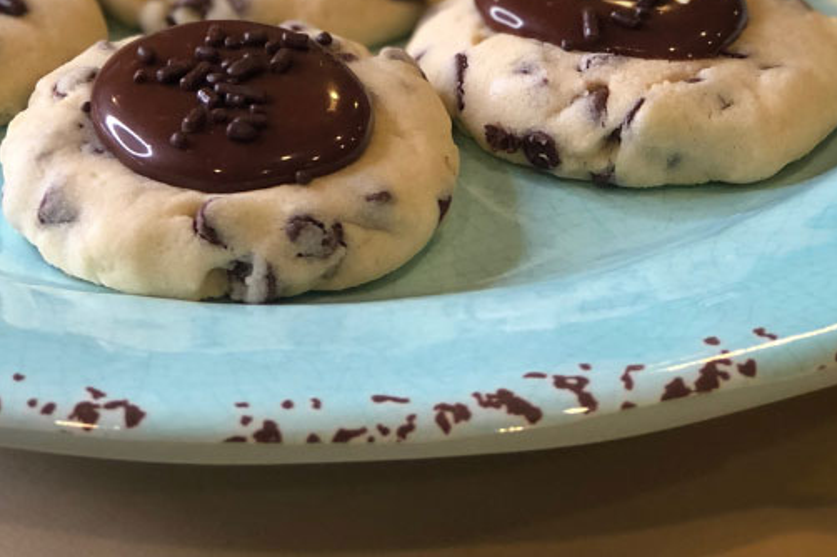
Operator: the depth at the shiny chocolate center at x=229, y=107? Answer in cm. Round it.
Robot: 33 centimeters
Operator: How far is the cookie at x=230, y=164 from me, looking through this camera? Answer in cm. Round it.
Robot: 33 centimeters
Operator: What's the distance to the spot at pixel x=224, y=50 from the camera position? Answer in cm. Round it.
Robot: 34 centimeters
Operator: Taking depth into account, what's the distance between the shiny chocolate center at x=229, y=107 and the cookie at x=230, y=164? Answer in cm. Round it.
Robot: 1 centimeter
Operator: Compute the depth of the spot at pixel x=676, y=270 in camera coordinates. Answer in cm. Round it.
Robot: 33 centimeters
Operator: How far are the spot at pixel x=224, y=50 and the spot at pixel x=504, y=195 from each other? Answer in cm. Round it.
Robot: 4 centimeters
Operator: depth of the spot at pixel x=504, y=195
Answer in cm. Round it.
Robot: 35 centimeters
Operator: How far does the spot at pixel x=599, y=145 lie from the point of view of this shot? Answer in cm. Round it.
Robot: 35 centimeters
